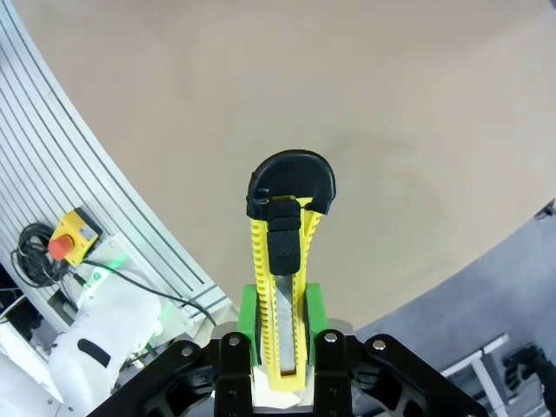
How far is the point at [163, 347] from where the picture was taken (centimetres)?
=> roughly 62.8 cm
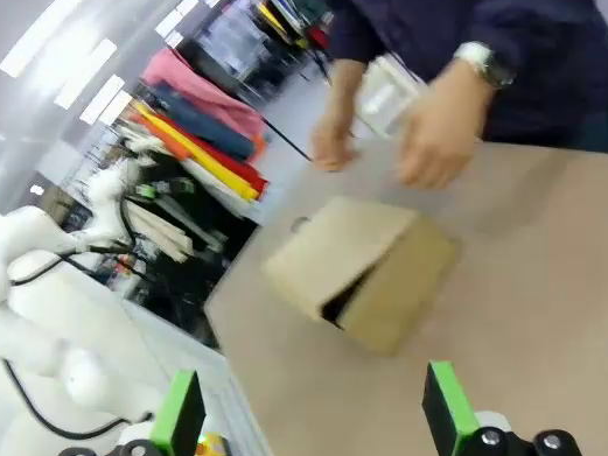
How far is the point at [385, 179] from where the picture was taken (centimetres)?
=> roughly 81.9 cm
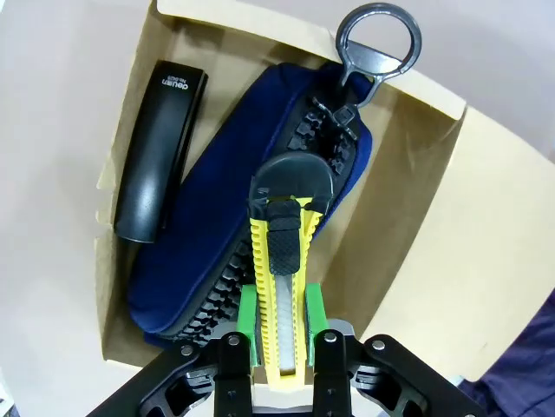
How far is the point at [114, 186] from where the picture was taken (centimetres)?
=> roughly 16.2 cm
